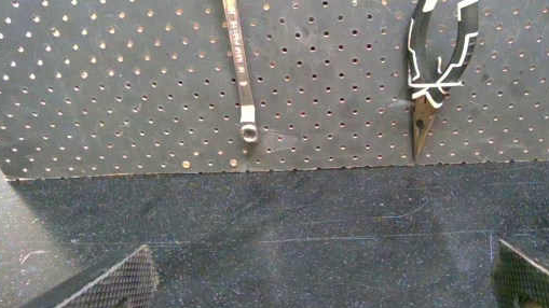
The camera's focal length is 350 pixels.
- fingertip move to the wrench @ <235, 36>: 8.4 cm to the left, 1.4 cm up, 23.5 cm forward
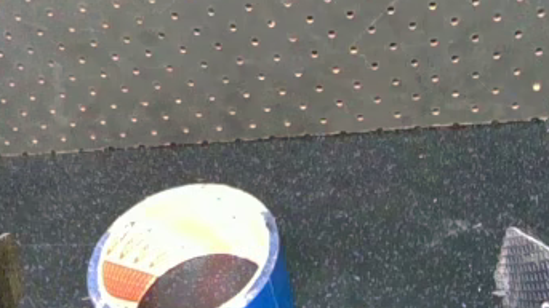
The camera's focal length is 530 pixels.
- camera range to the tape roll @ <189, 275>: 28.9 cm
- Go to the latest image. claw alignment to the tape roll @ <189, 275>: 4.0 cm to the left, 15.9 cm down
